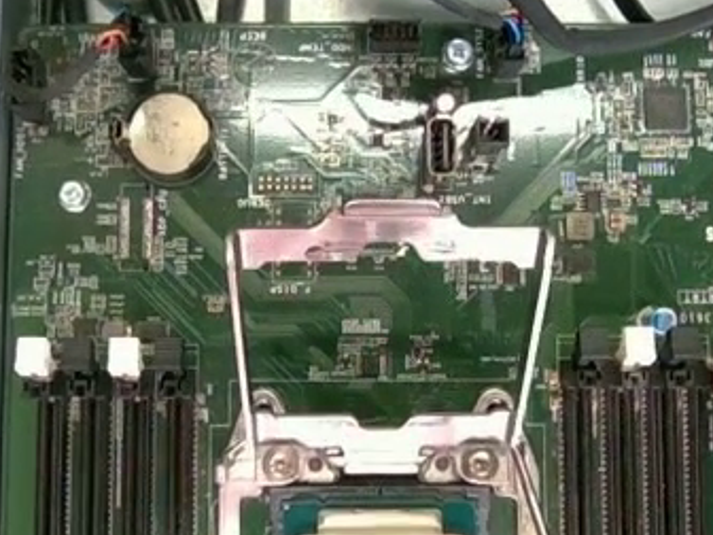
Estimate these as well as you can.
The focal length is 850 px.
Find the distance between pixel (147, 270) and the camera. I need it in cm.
roughly 20.4 cm

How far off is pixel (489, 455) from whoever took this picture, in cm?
roughly 19.5 cm

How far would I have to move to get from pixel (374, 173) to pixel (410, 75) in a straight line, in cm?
roughly 2.6 cm

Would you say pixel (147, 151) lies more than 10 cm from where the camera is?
yep

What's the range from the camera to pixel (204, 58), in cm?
roughly 21.2 cm

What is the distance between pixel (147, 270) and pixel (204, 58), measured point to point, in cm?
roughly 5.5 cm

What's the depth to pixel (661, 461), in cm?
roughly 19.7 cm

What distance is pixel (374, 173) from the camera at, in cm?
roughly 20.9 cm

